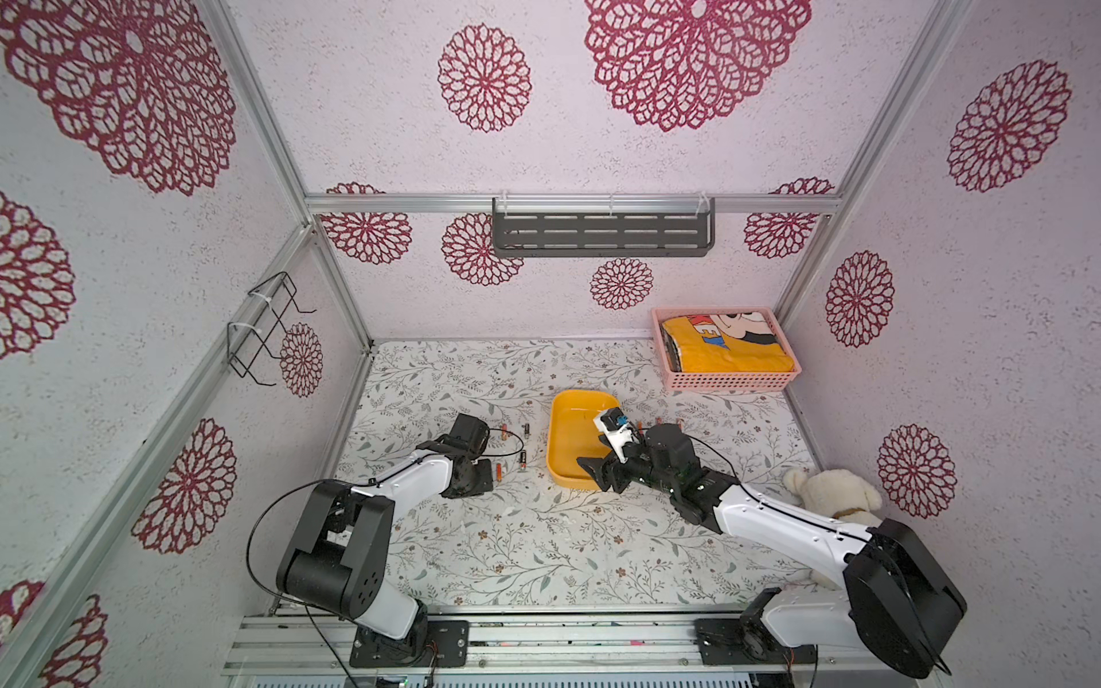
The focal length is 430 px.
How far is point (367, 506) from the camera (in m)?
0.470
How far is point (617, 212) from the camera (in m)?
0.951
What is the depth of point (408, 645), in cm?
65.4
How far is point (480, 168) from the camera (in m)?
0.910
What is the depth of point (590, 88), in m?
0.798
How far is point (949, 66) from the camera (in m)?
0.727
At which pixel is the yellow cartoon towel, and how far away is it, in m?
(728, 342), 1.138 m
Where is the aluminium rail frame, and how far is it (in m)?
(437, 648), 0.748 m
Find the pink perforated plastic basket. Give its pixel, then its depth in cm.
(702, 349), 109.0 cm
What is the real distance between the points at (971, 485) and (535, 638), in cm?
77.2
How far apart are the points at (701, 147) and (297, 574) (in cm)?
100.1
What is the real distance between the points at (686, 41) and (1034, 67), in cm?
48.9
